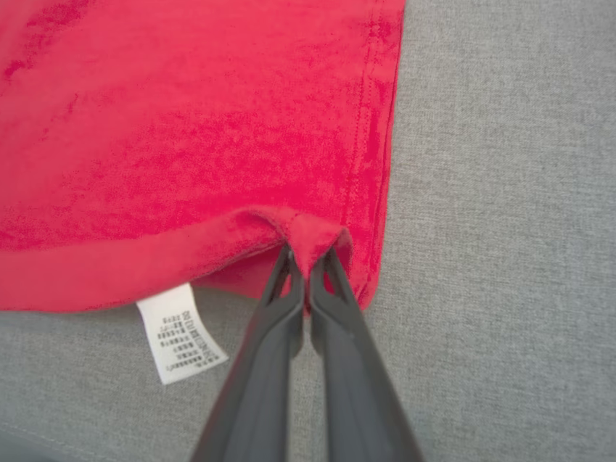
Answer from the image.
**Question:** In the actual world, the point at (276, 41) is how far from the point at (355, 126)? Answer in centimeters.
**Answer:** about 8.1 centimeters

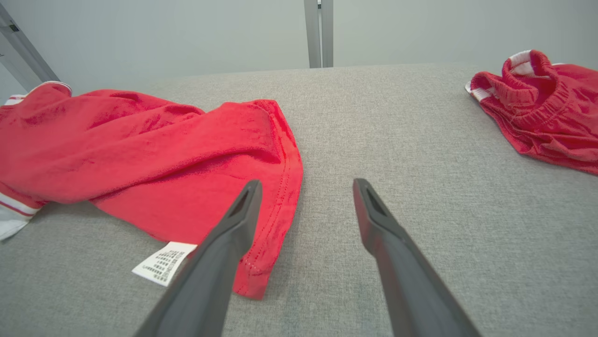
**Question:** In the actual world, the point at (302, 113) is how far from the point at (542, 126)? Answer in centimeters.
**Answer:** about 24.9 centimeters

